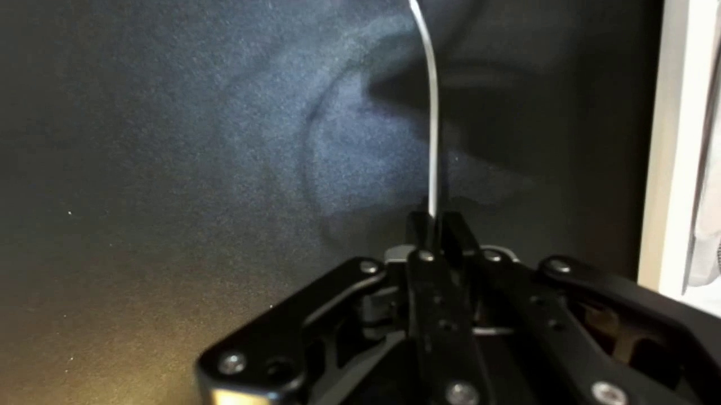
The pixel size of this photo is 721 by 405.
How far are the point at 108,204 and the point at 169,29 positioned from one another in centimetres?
9.7

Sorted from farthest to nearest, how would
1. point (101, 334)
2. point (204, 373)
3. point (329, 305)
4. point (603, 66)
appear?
point (101, 334) → point (603, 66) → point (329, 305) → point (204, 373)

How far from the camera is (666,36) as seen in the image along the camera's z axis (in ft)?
0.525

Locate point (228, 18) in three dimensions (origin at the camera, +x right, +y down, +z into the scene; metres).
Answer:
(-0.061, -0.085, 0.188)

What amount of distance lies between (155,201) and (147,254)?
0.103ft

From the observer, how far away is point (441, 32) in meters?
0.180

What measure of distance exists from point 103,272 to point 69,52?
0.116 metres

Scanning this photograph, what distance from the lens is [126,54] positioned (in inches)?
7.79

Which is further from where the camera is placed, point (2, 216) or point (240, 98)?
point (2, 216)

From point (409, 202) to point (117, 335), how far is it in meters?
0.187

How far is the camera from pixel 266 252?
0.216m

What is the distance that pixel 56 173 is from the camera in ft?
0.716

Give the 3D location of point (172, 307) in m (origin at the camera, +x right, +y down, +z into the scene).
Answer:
(-0.107, 0.059, 0.231)

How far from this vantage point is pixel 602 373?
73 mm

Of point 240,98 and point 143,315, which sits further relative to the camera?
point 143,315

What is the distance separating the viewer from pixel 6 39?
0.665 feet

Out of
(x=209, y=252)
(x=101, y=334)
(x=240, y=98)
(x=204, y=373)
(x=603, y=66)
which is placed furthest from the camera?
(x=101, y=334)

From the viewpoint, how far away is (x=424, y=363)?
7.6cm

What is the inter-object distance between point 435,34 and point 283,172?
0.312 feet

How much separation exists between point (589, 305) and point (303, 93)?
0.144 metres

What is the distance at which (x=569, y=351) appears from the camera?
7.9cm

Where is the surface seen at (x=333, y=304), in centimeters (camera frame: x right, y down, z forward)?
(-0.7, 2.5, 10.3)
